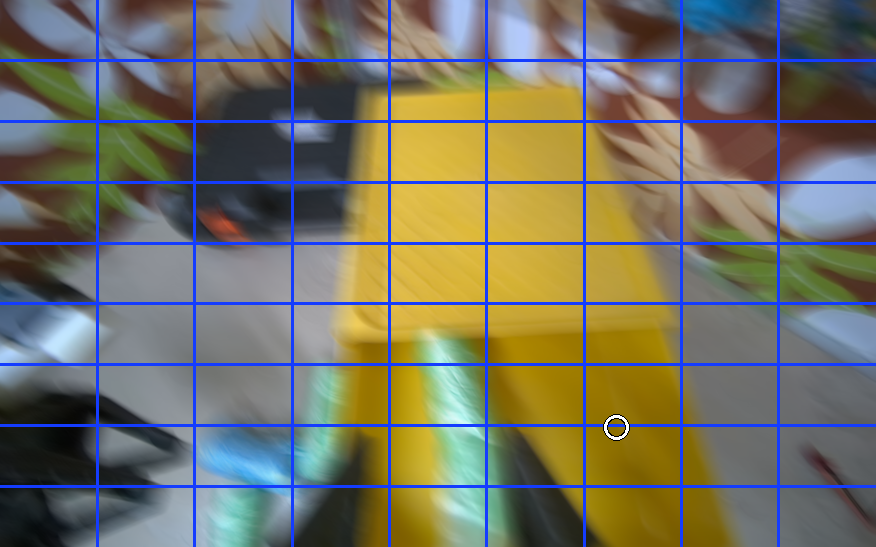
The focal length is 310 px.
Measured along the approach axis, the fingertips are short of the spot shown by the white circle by 8 centimeters.
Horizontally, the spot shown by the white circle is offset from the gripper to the right.
